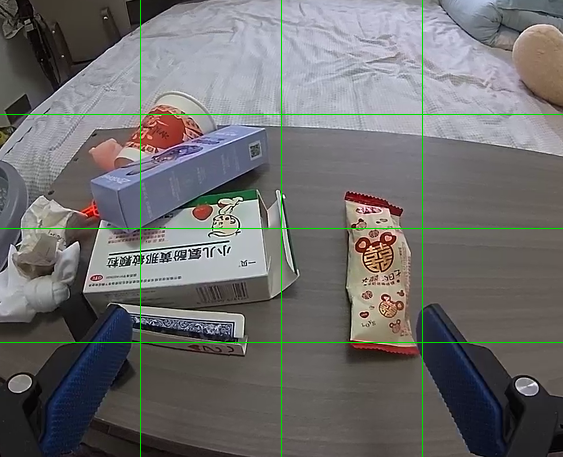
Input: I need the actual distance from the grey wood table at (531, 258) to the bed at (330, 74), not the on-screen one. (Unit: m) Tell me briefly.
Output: It's about 0.558 meters.
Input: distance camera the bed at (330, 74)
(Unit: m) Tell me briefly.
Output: Looks like 0.671 meters.
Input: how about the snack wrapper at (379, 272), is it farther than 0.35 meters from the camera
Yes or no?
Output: no
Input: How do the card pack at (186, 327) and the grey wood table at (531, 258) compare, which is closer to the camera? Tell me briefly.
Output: The card pack sits closer.
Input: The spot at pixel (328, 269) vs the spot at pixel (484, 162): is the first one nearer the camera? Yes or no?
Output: yes
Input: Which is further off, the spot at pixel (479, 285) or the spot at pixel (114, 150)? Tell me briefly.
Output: That's the spot at pixel (114, 150).
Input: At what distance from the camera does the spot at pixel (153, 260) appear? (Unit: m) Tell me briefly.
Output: About 0.222 meters.
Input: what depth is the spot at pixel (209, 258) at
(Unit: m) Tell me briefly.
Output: About 0.222 meters.
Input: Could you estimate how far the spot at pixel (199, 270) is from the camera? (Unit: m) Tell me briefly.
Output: Around 0.216 meters.
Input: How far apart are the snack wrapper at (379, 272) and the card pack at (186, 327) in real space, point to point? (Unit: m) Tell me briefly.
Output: Close to 0.129 meters.
